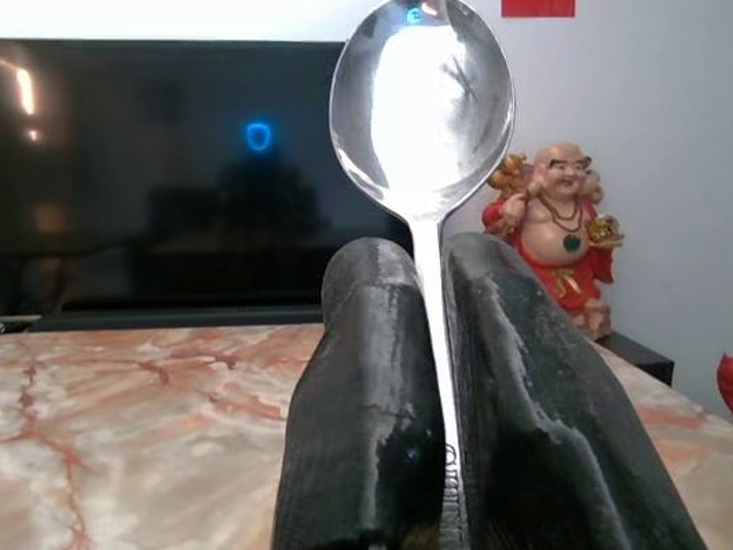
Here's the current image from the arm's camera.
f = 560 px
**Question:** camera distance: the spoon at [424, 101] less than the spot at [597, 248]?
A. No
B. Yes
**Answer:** B

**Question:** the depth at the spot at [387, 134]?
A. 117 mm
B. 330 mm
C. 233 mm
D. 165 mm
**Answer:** A

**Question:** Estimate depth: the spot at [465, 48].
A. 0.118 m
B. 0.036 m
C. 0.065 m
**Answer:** A

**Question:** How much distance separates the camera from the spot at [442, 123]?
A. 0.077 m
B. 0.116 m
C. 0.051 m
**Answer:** B

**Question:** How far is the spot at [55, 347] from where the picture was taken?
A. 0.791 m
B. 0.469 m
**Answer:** A

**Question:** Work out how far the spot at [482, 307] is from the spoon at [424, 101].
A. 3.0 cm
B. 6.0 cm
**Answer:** B

